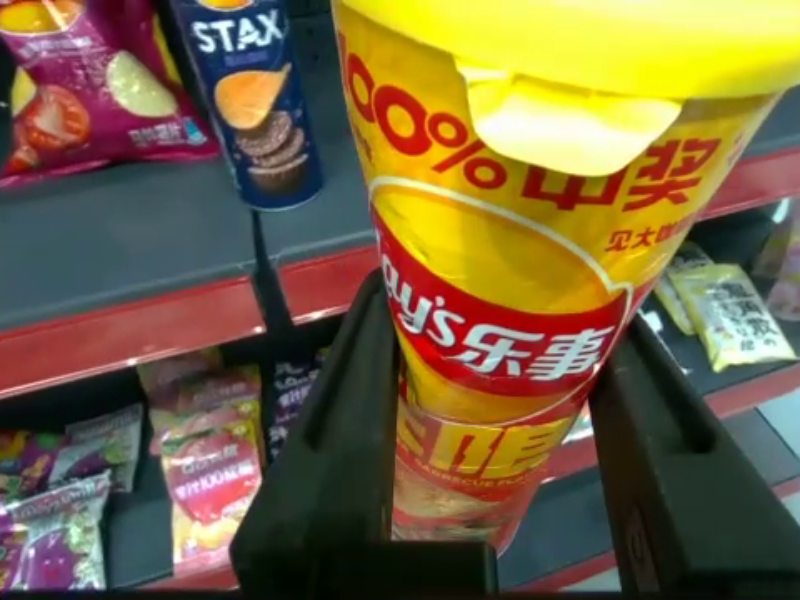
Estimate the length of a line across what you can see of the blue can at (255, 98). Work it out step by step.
Physical size ≈ 5.9 cm
Edges: (209, 109), (300, 89)
Size in the image = √((300 - 209)² + (109 - 89)²) = 93 px
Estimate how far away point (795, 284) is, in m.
0.808
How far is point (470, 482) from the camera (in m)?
0.112
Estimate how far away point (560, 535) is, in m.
1.036
